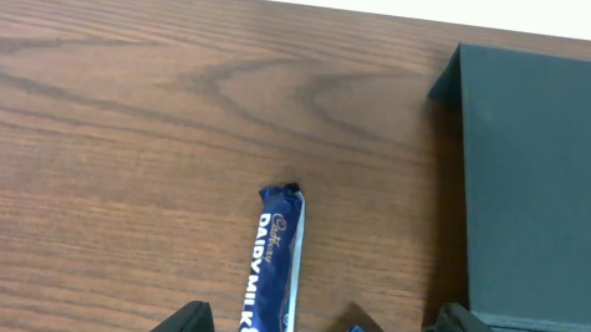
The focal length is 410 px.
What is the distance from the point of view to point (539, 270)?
0.21m

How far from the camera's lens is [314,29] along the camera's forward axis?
37.3 cm

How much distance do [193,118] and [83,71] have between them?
0.10m

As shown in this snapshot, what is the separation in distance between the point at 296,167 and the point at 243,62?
0.11 metres

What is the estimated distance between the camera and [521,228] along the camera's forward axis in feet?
0.71

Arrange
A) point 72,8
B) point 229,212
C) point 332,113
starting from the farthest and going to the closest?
point 72,8 → point 332,113 → point 229,212

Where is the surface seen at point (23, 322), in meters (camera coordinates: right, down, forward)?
(-0.178, 0.103, 0.271)

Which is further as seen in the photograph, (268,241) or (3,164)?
(3,164)

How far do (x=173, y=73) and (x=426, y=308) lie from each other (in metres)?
0.27

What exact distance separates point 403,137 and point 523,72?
0.10 m

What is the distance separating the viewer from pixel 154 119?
0.33m

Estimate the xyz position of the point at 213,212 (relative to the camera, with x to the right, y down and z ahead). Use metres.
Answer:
(-0.060, 0.034, 0.302)

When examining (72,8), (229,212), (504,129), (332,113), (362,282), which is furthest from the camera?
(72,8)

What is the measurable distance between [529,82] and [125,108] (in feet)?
0.99

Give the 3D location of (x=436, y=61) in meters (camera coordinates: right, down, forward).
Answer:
(0.127, -0.094, 0.361)

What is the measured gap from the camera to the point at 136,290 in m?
0.28

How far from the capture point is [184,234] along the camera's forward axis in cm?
29.6

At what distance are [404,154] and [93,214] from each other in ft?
0.79

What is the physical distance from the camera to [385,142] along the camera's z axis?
32.7 cm

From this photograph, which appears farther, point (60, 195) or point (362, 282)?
point (60, 195)

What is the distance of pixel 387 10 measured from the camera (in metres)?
0.39

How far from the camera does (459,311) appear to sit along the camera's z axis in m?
0.08

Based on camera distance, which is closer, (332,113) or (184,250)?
(184,250)
